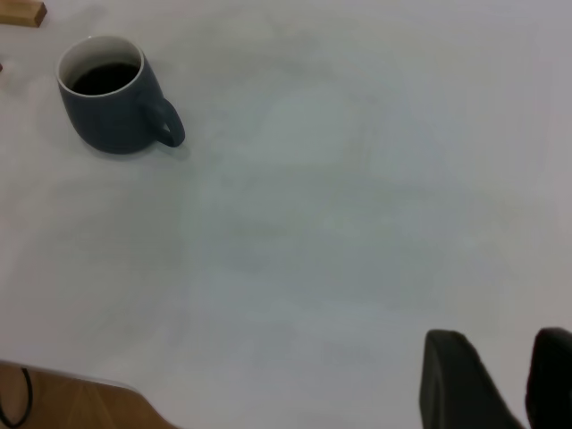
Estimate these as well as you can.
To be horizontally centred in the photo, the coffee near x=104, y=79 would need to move right.
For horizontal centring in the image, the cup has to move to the right.
